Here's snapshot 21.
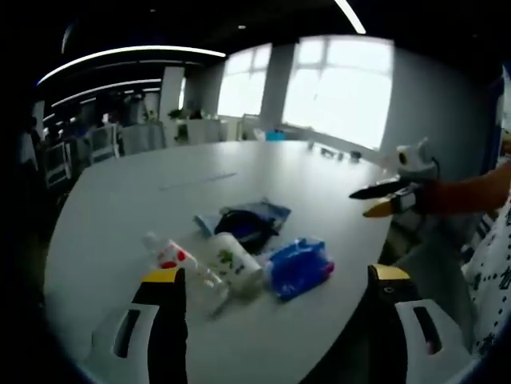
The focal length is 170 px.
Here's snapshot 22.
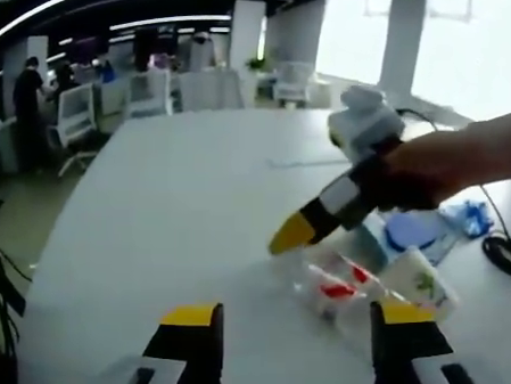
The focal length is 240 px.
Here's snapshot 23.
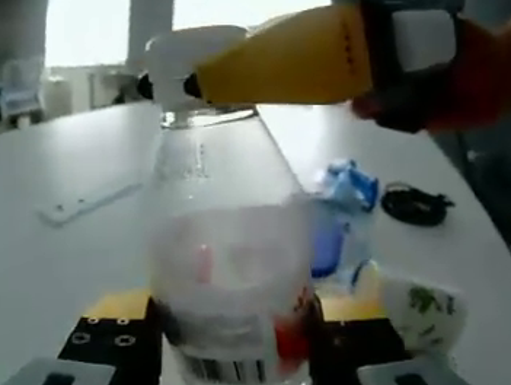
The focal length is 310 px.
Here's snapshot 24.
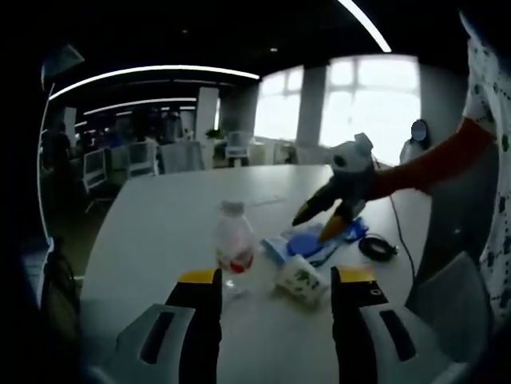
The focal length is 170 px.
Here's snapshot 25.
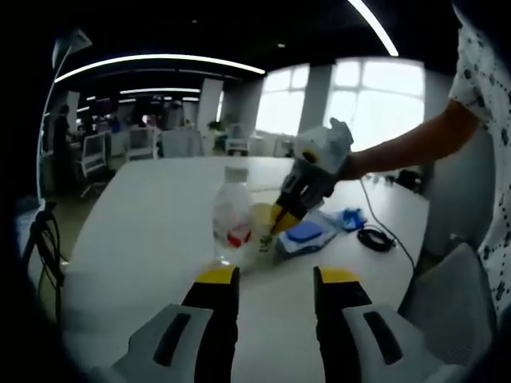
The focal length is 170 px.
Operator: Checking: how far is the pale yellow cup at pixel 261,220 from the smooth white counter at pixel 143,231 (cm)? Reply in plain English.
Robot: From the pale yellow cup at pixel 261,220 to the smooth white counter at pixel 143,231 it is 27.2 centimetres.
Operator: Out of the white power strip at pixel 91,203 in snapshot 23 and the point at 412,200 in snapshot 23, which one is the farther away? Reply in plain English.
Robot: Out of the white power strip at pixel 91,203 in snapshot 23 and the point at 412,200 in snapshot 23, the one further from the camera is the point at 412,200 in snapshot 23.
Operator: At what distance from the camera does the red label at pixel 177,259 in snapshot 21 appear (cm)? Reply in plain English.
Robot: Looking through the camera, the red label at pixel 177,259 in snapshot 21 is about 19.9 centimetres away.
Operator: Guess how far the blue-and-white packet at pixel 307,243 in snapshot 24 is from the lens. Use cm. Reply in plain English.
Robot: The blue-and-white packet at pixel 307,243 in snapshot 24 sits 42.0 centimetres from the camera.
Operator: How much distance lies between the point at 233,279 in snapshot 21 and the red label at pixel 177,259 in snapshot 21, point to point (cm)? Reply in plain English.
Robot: The distance from the point at 233,279 in snapshot 21 to the red label at pixel 177,259 in snapshot 21 is 8.3 centimetres.
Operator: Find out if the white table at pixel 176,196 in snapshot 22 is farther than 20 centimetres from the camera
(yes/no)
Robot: Yes.
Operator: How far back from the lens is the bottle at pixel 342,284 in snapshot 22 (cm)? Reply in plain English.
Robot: From the lens, the bottle at pixel 342,284 in snapshot 22 is about 18.7 centimetres away.
